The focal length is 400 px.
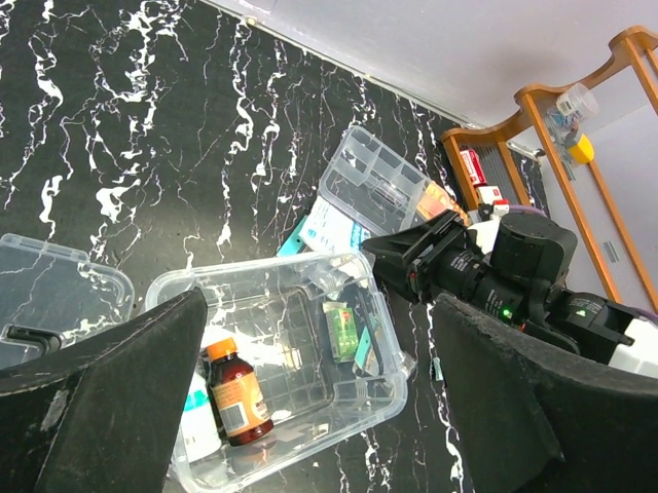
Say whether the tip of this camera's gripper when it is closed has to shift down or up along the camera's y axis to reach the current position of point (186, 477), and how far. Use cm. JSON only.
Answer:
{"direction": "down", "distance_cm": 13.4}

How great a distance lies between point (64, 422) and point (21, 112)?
45.5 centimetres

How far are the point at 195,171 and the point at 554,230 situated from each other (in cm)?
39.4

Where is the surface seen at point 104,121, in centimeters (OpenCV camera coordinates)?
(-24.1, -14.2, 44.3)

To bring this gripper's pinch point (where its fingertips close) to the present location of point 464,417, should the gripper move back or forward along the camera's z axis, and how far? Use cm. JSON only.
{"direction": "back", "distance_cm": 3.6}

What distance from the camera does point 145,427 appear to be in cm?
10.0

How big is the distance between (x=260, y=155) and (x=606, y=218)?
0.72 meters

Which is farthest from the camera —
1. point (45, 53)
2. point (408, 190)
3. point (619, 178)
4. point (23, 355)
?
point (619, 178)

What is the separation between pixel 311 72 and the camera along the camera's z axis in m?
0.64

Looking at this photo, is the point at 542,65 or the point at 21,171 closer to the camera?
the point at 21,171

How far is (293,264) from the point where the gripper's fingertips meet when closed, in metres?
0.22

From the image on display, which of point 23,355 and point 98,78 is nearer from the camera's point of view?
point 23,355

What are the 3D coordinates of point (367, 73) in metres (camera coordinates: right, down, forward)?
(0.082, -0.315, 0.717)

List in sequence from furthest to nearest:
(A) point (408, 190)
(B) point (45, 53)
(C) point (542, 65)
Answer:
(C) point (542, 65)
(A) point (408, 190)
(B) point (45, 53)

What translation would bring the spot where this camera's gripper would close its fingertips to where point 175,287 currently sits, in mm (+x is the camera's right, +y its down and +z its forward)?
(-110, 10, 159)

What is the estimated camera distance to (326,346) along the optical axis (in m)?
0.49

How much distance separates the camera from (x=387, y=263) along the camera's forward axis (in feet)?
1.75

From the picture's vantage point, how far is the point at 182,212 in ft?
1.49

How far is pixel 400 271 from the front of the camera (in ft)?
1.71

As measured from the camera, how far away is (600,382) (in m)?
0.07

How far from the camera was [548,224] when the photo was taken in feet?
1.29

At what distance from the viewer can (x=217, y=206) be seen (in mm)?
479

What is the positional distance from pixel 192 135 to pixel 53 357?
1.489ft

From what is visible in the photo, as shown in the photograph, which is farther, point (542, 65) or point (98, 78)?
point (542, 65)

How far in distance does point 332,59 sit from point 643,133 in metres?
0.66

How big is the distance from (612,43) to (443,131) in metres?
0.28

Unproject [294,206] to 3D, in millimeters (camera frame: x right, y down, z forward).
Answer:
(-36, -56, 537)
